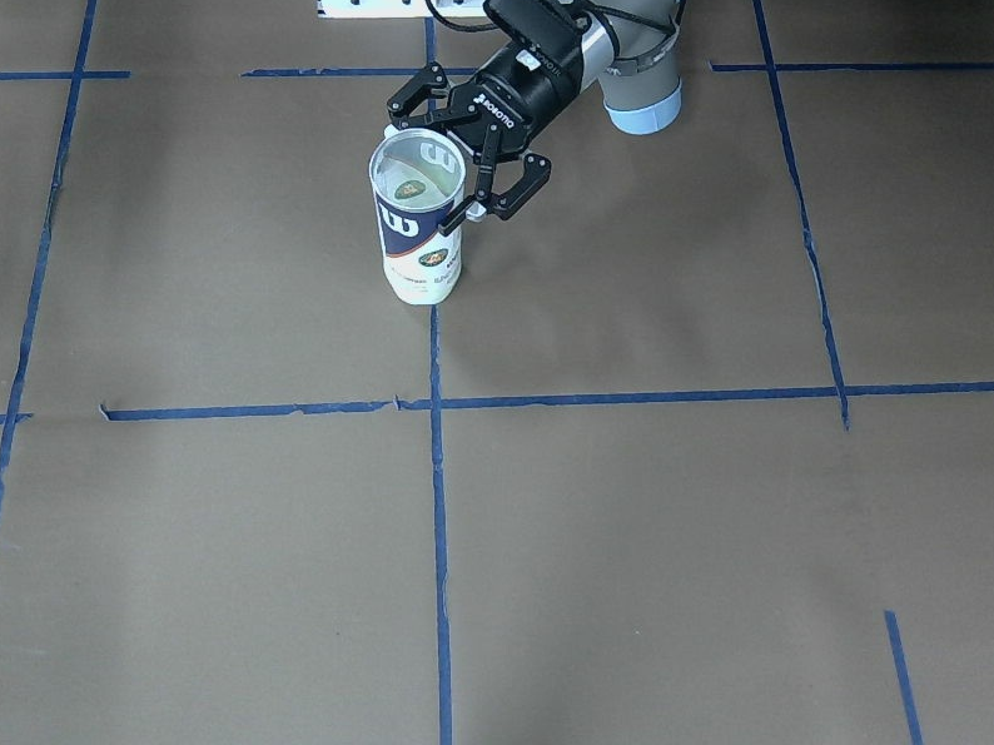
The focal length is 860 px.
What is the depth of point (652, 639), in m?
0.755
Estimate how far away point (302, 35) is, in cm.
101.1
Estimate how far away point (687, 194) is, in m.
0.946
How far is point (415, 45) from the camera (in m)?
1.006
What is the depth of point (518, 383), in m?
0.847
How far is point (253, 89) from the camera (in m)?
0.971
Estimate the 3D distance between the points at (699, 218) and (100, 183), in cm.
64.0
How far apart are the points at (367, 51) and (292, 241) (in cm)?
25.9
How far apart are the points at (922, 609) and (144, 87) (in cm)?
95.0
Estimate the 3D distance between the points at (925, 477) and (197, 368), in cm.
70.6
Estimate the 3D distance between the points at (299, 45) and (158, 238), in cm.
28.6
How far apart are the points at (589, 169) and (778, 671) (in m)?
0.528
